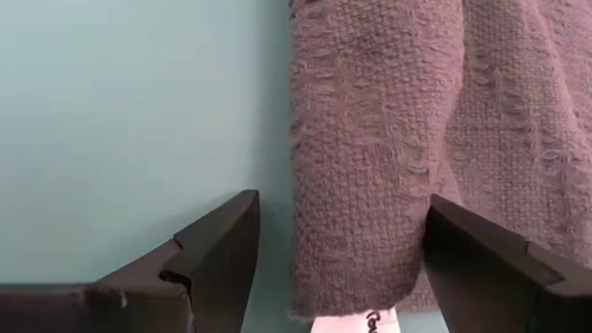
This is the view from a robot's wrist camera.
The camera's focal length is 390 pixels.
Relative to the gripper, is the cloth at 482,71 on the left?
No

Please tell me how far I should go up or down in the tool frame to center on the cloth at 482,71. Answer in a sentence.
The up/down move of the end effector in its own frame that lines it up with the cloth at 482,71 is 3.3 centimetres up.

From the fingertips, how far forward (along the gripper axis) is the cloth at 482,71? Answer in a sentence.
Along where the gripper points, the separation between its tips and the cloth at 482,71 is 3.4 centimetres.

